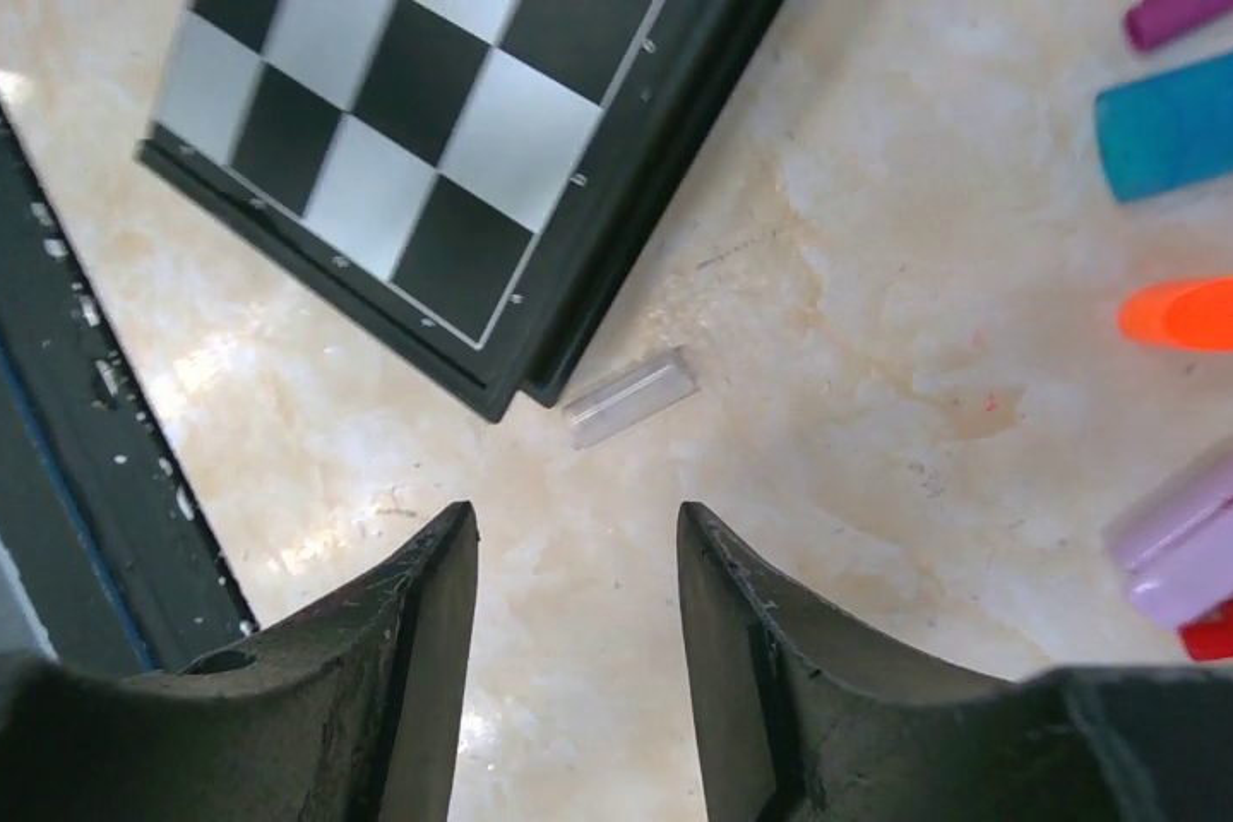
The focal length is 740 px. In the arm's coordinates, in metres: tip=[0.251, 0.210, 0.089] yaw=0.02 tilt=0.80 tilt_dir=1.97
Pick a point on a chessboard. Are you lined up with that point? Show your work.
Chessboard: at (439, 146)
Going straight down, the gripper lands at: (679, 446)
Gap right in the picture ≈ -0.061 m
Gap up in the picture ≈ 0.085 m
Picture right, in the arm's axes = (cos(yaw), sin(yaw)) = (cos(0.02), sin(0.02)) = (1.000, 0.020)
Picture up, in the arm's axes = (-sin(yaw), cos(yaw)) = (-0.020, 1.000)
Move = gap right · picture right + gap up · picture up = -0.061 · (1.000, 0.020) + 0.085 · (-0.020, 1.000) = (-0.063, 0.084) m
Target = tip + move = (0.251, 0.210) + (-0.063, 0.084) = (0.188, 0.294) m
Distance to move = √((-0.063)² + 0.084²) = 0.105 m
Lined up (within 0.02 m)? 0.105 ≥ 0.02, so no
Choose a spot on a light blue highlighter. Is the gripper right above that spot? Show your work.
Light blue highlighter: at (1189, 124)
Going straight down, the gripper lands at: (679, 446)
Gap right in the picture ≈ 0.118 m
Gap up in the picture ≈ 0.084 m
Picture right, in the arm's axes = (cos(yaw), sin(yaw)) = (cos(0.02), sin(0.02)) = (1.000, 0.020)
Picture up, in the arm's axes = (-sin(yaw), cos(yaw)) = (-0.020, 1.000)
Move = gap right · picture right + gap up · picture up = 0.118 · (1.000, 0.020) + 0.084 · (-0.020, 1.000) = (0.116, 0.086) m
Target = tip + move = (0.251, 0.210) + (0.116, 0.086) = (0.367, 0.296) m
Distance to move = √(0.116² + 0.086²) = 0.144 m
Lined up (within 0.02 m)? 0.144 ≥ 0.02, so no
